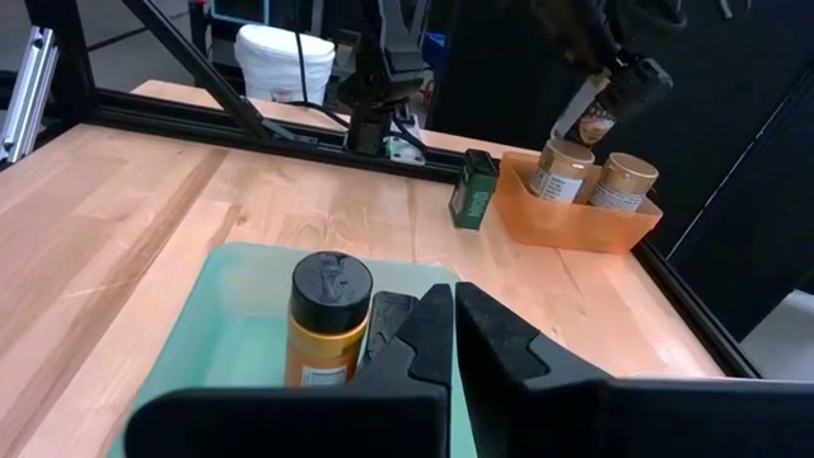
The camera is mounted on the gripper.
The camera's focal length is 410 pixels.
Depth estimate for the orange bin, please.
About 486 millimetres.
Give the 3D distance separating the dark lid at (332,280) and the orange bin at (575,227).
That's roughly 355 millimetres.
what is distance of the small dark green block to the camera
466 millimetres.
